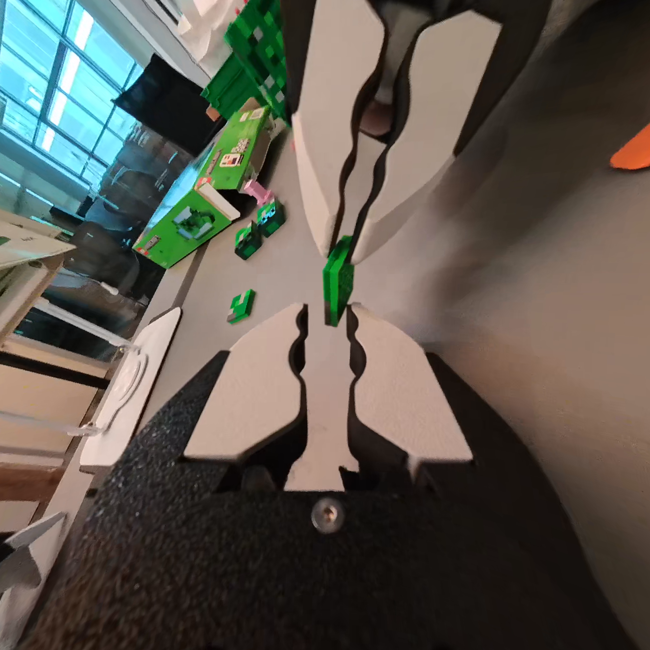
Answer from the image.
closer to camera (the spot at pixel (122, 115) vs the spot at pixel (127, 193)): The spot at pixel (127, 193)
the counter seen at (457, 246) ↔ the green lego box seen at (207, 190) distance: 38.2 cm
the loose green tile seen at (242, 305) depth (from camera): 29.4 cm
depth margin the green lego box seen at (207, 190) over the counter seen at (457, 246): 24.1 cm
